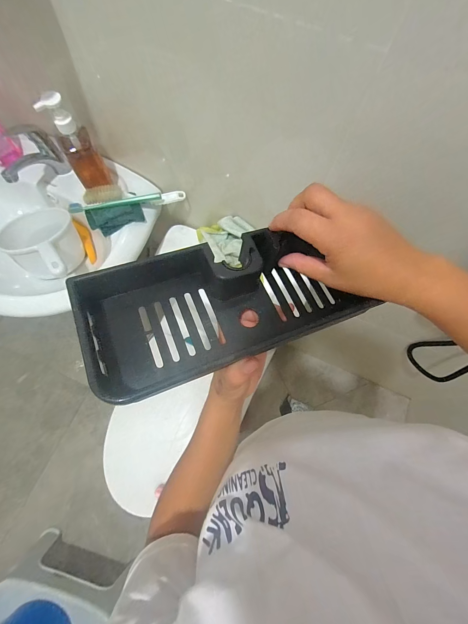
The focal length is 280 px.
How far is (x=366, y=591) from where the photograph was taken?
0.468 feet

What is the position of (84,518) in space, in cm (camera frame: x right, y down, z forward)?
(-61.3, 84.7, 114.3)

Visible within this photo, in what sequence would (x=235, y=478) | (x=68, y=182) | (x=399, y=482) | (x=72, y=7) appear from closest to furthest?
(x=399, y=482) < (x=235, y=478) < (x=72, y=7) < (x=68, y=182)

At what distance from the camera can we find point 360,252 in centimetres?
22.1

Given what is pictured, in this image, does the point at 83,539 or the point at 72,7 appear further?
the point at 83,539

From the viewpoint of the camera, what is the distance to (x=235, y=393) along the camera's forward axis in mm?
281

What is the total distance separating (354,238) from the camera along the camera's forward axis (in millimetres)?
218

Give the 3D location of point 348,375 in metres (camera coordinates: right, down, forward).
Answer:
(0.546, 0.303, 1.325)

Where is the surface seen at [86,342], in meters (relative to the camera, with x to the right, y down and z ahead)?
(-0.111, 0.023, 0.211)

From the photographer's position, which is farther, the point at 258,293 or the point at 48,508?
the point at 48,508

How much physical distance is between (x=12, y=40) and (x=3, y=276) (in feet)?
1.49

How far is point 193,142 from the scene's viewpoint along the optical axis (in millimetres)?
623

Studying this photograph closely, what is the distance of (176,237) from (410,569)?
28.24 inches

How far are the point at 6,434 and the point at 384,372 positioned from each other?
5.421 ft

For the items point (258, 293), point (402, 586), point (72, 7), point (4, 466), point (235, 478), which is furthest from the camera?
point (4, 466)

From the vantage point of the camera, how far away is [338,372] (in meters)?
1.33

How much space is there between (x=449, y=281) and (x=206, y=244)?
0.21 meters

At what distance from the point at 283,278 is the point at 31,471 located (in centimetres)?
137.7

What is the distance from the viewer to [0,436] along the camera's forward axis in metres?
1.08

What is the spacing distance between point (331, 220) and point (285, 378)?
3.939 ft

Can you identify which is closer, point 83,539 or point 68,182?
point 68,182

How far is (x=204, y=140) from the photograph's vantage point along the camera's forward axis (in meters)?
0.62

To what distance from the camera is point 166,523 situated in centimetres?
31.0
